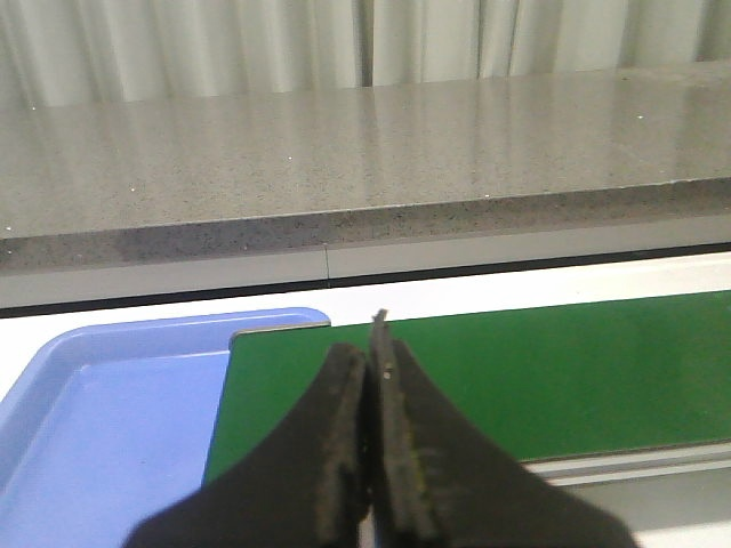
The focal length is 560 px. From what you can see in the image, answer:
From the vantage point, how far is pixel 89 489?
0.391 meters

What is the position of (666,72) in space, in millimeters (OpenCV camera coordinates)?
(587, -350, 1112)

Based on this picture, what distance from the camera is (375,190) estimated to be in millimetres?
627

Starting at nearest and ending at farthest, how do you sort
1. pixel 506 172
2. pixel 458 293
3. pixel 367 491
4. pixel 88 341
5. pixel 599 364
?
pixel 367 491, pixel 599 364, pixel 88 341, pixel 458 293, pixel 506 172

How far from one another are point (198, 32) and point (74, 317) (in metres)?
0.672

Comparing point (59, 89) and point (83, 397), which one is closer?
point (83, 397)

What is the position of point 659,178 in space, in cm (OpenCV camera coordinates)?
(31.4, -7.8, 60.7)

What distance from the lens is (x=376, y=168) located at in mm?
693

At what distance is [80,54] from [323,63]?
467 millimetres

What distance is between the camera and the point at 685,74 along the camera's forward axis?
1094 millimetres

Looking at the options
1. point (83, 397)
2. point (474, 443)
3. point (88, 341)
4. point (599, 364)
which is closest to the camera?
point (474, 443)

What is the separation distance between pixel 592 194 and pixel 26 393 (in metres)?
0.552

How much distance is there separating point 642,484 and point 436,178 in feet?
1.264

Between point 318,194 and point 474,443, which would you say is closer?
point 474,443

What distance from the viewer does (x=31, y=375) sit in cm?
46.0

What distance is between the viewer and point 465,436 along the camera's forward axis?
0.246 feet

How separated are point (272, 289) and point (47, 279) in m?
0.229

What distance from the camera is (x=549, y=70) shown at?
118.8cm

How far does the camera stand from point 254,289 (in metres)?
0.623

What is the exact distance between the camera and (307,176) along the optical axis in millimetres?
680

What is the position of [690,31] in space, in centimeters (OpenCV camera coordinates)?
(65.4, -44.4, 114.7)

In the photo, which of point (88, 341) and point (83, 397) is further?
point (88, 341)

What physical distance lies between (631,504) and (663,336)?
0.388ft
